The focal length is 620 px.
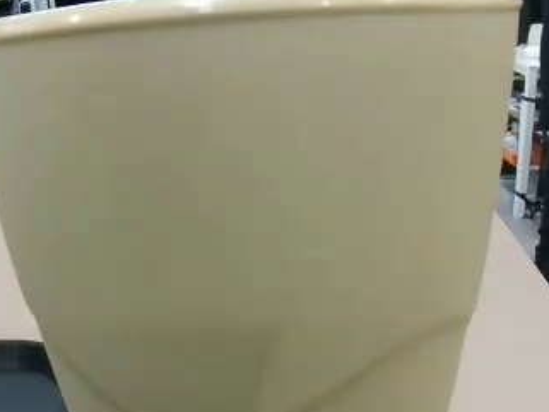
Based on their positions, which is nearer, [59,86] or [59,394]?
[59,86]

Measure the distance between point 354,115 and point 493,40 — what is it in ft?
0.06

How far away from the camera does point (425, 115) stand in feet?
0.21

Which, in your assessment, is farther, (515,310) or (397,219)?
(515,310)

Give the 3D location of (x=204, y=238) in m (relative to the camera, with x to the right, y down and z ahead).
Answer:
(-0.007, 0.003, 0.065)

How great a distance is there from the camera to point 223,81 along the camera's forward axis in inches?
2.31

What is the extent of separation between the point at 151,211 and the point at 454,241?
0.04m

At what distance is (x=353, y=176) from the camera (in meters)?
0.06

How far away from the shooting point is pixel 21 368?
32.7 cm

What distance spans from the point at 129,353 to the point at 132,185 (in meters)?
0.02

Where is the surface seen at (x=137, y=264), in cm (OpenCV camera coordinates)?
(-1.5, 0.6, 6.7)

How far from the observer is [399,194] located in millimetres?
67

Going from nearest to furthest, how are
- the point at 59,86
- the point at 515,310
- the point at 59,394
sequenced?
the point at 59,86 → the point at 59,394 → the point at 515,310

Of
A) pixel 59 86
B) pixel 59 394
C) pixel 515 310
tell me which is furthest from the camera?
pixel 515 310

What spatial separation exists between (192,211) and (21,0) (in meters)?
0.61

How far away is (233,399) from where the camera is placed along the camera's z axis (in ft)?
0.24

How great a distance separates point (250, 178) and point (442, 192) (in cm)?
2.3

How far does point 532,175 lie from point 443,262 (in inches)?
110.35

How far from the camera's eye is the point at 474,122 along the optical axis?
0.224ft

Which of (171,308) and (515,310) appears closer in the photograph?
(171,308)

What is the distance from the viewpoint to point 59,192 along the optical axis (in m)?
0.07

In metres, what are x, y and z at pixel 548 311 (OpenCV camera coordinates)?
(0.175, 0.064, 0.365)

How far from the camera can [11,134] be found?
6.4cm
